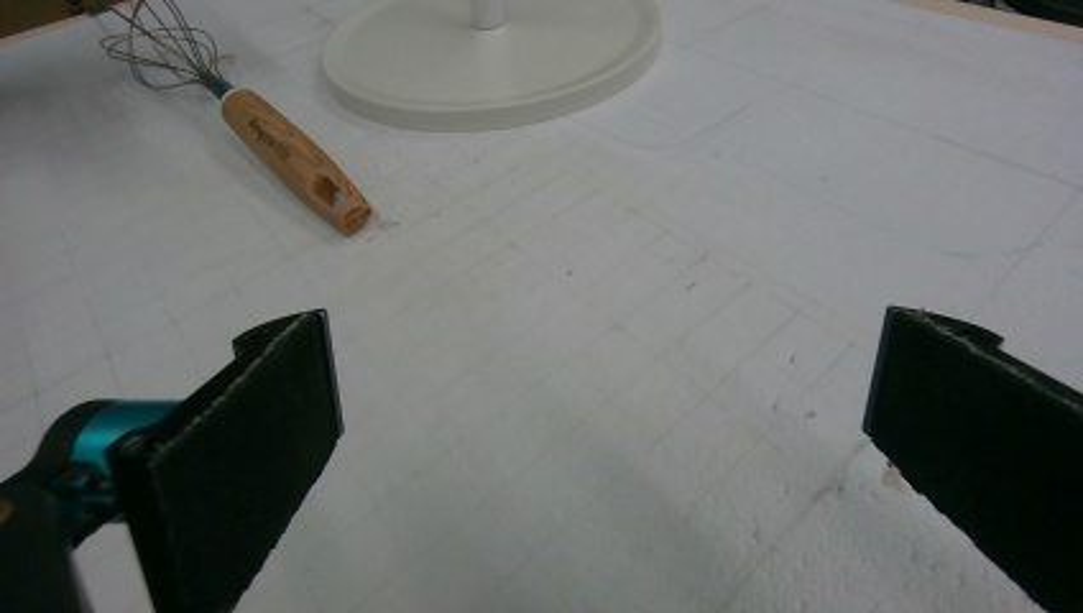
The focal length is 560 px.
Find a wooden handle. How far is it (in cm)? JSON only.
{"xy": [269, 134], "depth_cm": 25.4}
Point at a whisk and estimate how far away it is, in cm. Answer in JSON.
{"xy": [167, 49], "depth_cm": 39.0}
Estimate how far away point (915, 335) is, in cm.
8.0
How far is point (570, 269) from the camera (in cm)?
21.0
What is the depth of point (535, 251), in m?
0.218
